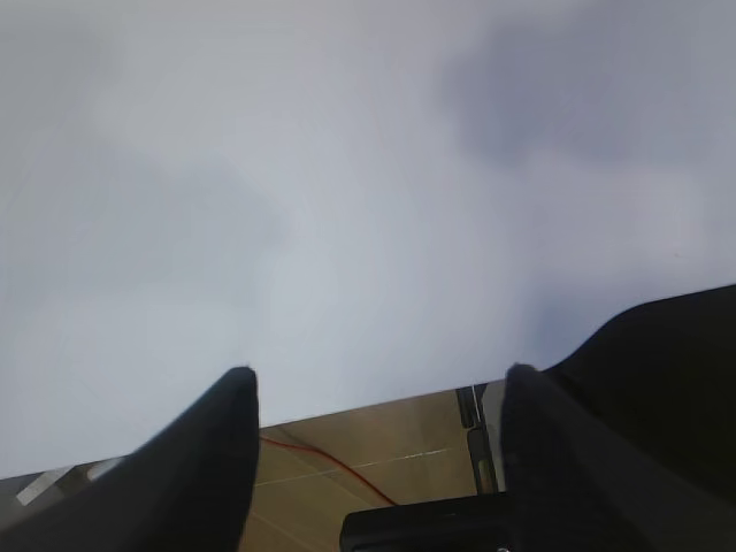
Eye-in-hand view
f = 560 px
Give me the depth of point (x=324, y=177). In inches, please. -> 11.6 in.
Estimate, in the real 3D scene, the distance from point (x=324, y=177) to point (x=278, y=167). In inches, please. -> 1.0 in.
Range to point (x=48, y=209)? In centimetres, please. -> 31.0 cm.
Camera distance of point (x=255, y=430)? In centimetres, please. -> 11.7 cm.
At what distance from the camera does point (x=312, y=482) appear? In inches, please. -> 48.1 in.
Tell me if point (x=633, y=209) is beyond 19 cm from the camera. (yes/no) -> Yes.
